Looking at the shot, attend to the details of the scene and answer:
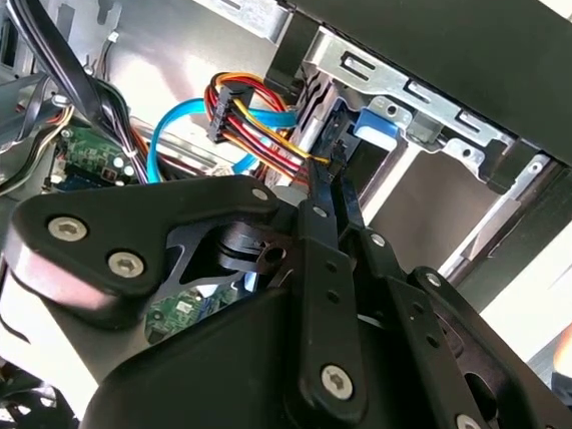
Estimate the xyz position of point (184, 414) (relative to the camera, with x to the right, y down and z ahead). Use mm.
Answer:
(-15, 29, 57)

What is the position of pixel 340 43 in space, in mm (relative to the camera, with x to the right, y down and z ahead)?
(18, -55, 128)

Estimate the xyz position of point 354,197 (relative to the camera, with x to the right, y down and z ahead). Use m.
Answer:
(0.025, -0.006, 0.143)

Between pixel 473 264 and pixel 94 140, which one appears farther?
pixel 94 140

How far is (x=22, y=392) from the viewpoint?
1.134ft

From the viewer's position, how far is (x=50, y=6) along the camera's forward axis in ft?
0.736

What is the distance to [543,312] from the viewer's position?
40.2 cm

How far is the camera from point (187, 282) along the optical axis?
0.108 m

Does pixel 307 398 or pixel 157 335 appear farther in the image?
pixel 157 335

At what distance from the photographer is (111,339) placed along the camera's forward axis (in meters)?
0.070

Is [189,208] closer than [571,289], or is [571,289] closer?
[189,208]

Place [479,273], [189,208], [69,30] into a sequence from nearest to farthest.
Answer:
[189,208] < [479,273] < [69,30]

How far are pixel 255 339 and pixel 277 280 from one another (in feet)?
0.096

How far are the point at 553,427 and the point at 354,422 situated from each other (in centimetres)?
4.9

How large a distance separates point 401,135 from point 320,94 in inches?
2.25

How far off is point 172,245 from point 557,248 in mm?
391

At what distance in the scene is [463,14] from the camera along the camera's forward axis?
0.120 metres

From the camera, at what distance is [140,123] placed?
1.035 ft

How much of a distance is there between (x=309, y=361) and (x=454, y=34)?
11.1 centimetres

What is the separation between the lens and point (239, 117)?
0.510ft

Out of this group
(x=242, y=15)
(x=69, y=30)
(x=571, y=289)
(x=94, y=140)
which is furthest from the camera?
(x=571, y=289)

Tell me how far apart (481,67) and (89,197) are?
121mm

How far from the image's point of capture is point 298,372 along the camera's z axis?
0.064 m
